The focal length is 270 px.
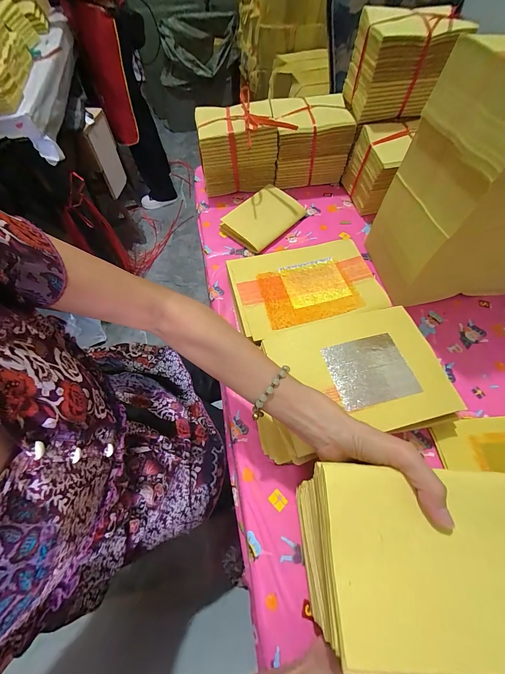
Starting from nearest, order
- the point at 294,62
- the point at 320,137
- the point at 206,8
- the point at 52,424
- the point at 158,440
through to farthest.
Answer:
1. the point at 52,424
2. the point at 158,440
3. the point at 320,137
4. the point at 294,62
5. the point at 206,8

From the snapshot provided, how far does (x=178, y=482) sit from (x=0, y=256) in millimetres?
430

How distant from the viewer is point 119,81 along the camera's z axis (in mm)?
1176

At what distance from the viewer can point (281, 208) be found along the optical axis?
0.586 meters

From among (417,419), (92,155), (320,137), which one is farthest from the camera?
(92,155)

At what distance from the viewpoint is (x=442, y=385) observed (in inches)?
14.80

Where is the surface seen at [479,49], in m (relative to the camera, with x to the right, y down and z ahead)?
(0.233, -0.297, 0.272)

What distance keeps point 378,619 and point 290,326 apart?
0.316 m

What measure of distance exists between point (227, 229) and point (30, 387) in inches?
18.38

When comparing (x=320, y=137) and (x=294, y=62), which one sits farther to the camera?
(x=294, y=62)

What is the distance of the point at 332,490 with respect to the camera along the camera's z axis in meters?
0.240

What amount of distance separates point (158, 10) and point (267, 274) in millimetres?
2468

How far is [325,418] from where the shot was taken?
28.1 cm

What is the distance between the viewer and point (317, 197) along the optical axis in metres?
0.632

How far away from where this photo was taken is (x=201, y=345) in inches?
12.02

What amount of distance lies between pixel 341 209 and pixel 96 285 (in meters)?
0.566

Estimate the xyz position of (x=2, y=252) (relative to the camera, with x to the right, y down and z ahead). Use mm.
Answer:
(-177, -61, 182)

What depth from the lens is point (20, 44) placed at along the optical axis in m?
0.758

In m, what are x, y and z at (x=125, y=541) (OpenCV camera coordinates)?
(-0.171, 0.269, 0.374)

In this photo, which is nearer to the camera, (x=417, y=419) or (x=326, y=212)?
(x=417, y=419)

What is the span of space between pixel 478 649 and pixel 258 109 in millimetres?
822

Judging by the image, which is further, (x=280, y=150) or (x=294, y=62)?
(x=294, y=62)

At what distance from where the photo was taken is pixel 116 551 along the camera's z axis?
358mm
